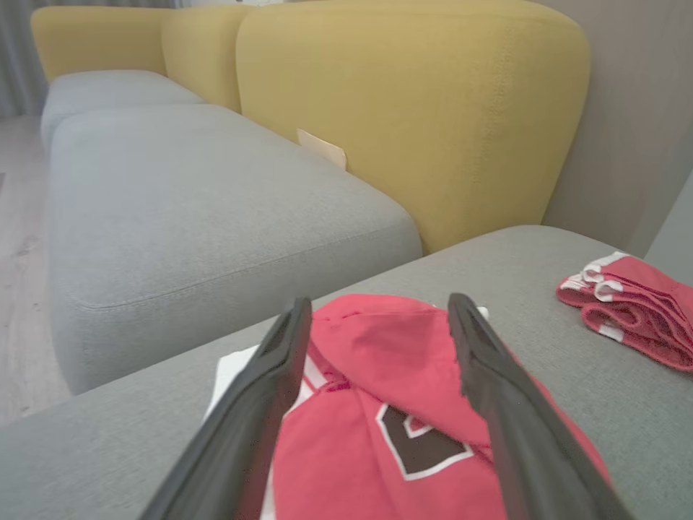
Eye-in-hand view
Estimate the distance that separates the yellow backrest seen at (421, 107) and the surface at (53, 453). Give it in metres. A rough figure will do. 0.66
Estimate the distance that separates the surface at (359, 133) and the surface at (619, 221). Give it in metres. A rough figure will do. 0.58
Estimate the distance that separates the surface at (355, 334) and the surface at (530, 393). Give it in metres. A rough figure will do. 0.13
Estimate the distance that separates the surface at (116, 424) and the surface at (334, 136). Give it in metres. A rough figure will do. 0.78
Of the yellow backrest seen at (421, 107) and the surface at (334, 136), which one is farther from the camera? surface at (334, 136)
